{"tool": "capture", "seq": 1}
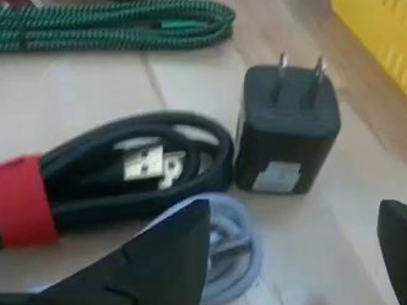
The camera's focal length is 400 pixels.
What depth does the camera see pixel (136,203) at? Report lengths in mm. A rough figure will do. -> 135 mm.
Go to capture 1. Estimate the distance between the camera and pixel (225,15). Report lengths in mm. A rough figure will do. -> 202 mm.
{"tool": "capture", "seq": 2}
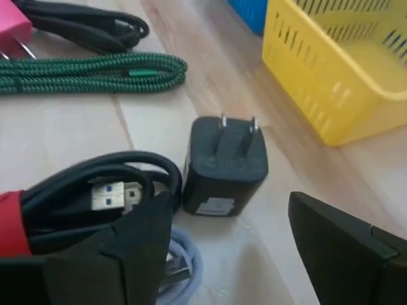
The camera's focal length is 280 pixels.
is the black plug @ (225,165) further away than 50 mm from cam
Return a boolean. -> True
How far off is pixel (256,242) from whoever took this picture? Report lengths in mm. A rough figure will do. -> 138 mm.
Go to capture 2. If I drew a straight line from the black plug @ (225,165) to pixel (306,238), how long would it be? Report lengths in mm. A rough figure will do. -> 41 mm.
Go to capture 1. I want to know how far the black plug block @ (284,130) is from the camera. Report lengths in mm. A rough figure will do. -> 128 mm.
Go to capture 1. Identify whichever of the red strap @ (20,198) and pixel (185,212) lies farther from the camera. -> The red strap @ (20,198).
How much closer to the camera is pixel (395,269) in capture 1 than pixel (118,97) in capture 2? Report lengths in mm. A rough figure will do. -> 85 mm.
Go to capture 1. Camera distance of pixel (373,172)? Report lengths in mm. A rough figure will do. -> 167 mm.
